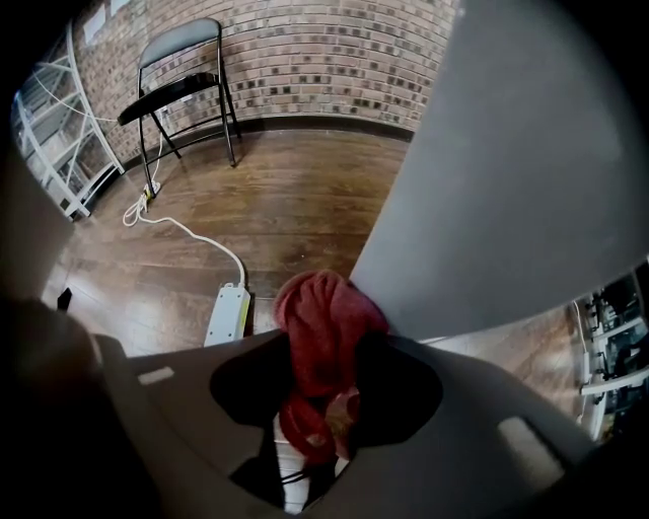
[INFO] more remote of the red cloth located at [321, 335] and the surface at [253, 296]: The surface at [253, 296]
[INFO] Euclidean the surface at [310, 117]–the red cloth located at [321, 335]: 1159 millimeters
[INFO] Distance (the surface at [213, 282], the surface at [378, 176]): 659 millimeters
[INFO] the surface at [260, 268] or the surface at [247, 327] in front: The surface at [247, 327]
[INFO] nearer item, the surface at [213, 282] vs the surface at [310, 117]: The surface at [213, 282]
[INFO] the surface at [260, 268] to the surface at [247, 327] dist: 131 millimeters
